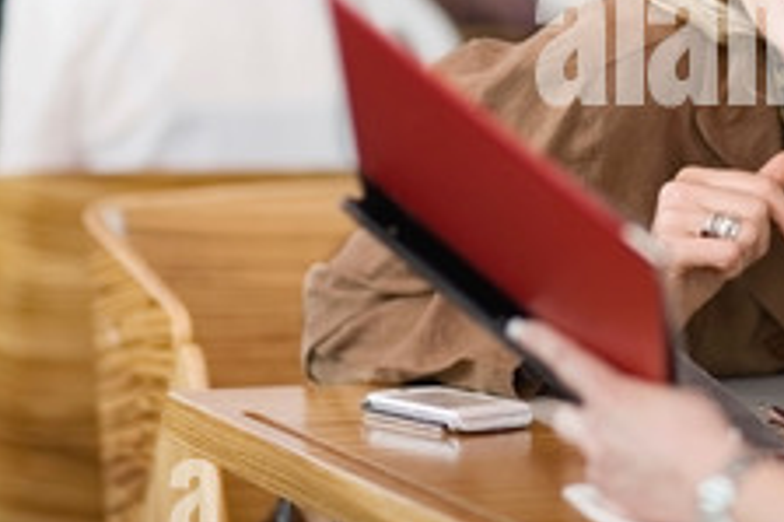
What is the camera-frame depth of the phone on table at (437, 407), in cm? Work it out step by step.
Opposite edges: (364, 397), (532, 423)
True size across the line of sight ≈ 12.1 cm
Size in pixels = √((532 − 364)² + (423 − 397)²) = 170 px
Focal length ≈ 2730 px
Distance from the camera = focal length × true size / size in pixels = 2730 × 12.1 / 170 = 194.3 cm
